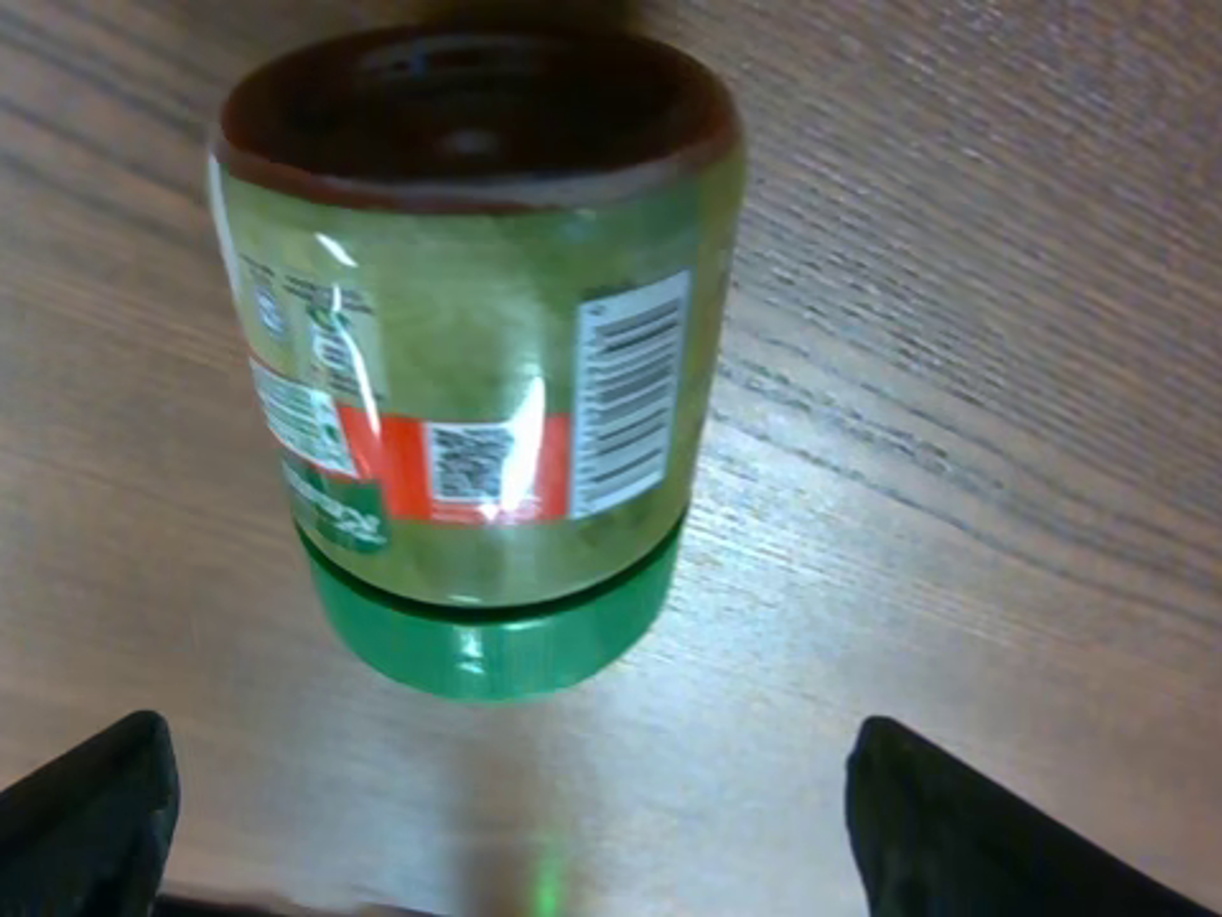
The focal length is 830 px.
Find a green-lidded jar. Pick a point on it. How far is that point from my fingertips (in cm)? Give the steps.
Where the fingertips would meet: at (505, 759), depth ≈ 9.5 cm
Green-lidded jar: at (477, 179), depth ≈ 7.9 cm
Forward = object depth − fingertip depth = 7.9 − 9.5 = -1.6 cm
Right of the fingertips ≈ -0.3 cm
Down from the fingertips ≈ -6.1 cm
Total distance = √(forward² + right² + down²) = √((-1.6)² + (-0.3)² + (-6.1)²) = 6.3 cm
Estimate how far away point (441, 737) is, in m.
0.260
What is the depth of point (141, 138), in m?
0.142
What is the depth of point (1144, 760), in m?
0.256
